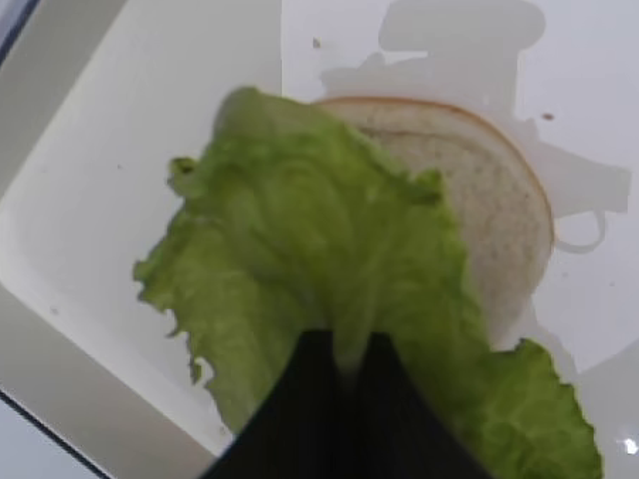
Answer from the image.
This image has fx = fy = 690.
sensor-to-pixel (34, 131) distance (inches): 7.9
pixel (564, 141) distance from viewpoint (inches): 6.9
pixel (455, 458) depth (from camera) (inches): 3.2
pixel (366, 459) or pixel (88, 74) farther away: pixel (88, 74)
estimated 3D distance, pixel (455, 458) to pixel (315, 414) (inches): 0.7
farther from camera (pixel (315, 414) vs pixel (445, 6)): pixel (445, 6)
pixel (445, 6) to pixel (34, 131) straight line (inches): 4.8
